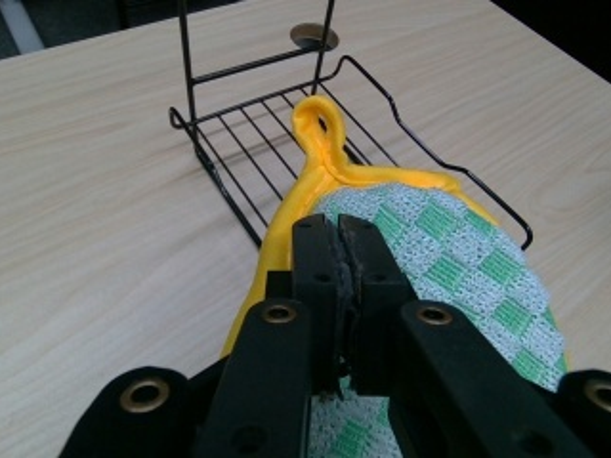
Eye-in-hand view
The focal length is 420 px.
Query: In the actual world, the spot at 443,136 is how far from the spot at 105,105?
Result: About 281 millimeters.
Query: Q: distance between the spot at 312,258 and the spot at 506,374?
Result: Straight line: 43 millimeters.
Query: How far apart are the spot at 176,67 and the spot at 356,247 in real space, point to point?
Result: They're about 327 millimeters apart.
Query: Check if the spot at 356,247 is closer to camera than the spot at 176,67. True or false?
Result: True.
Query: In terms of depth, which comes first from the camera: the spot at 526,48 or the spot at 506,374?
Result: The nearer one is the spot at 506,374.
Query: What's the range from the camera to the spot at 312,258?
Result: The spot at 312,258 sits about 89 millimeters away.
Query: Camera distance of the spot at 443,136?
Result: Close to 361 millimeters.
